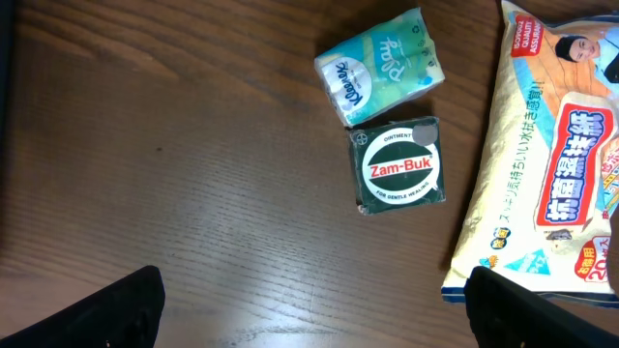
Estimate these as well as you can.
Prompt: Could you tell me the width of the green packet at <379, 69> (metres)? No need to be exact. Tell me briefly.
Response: Roughly 0.05m.

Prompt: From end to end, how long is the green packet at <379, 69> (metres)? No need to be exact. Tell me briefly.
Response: Around 0.08m long.

